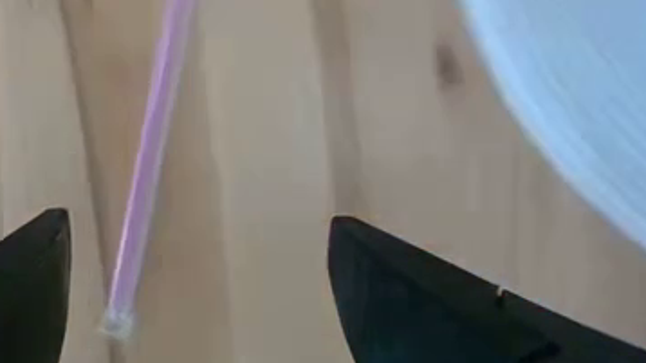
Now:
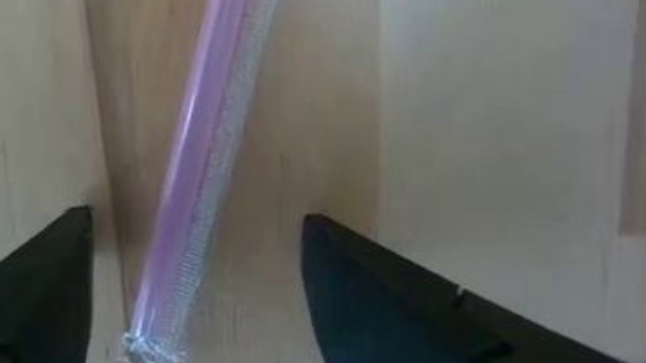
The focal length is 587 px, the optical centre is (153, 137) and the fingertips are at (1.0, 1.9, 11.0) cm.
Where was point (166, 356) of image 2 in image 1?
[126, 320]
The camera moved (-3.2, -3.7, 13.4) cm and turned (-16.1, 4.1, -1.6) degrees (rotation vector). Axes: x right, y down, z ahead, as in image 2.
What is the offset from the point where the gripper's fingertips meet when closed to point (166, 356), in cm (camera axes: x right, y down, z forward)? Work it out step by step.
In image 1: (126, 320)
Lens distortion: small
Without the rotation = (126, 320) rotated by (16.1, -4.1, 1.6) degrees = (83, 149)
Parallax in y = 149 − 356 = -207 px
Pixels from centre = 149 − 137 = 12 px
Depth = (focal length × move down − pixels from centre × move ahead) / parallax = (587 × (-3.7) − 12 × 13.4) / (-207) = (-2171.9 − 160.8) / (-207) = -2332.7 / (-207) = 11.3 cm
Right of the camera = (x − centre x) × depth / focal length = (166 − 153) × 11.3 / 587 = 0.3 cm
Down from the camera = (y − centre y) × depth / focal length = (356 − 137) × 11.3 / 587 = 4.2 cm
From the fingertips = (right, down, depth) − fingertips = (0.3, 4.2, 11.3) − (1.0, 1.9, 11.0) = (-0.7, 2.3, 0.3) cm
Is that point where the fingertips would close? no
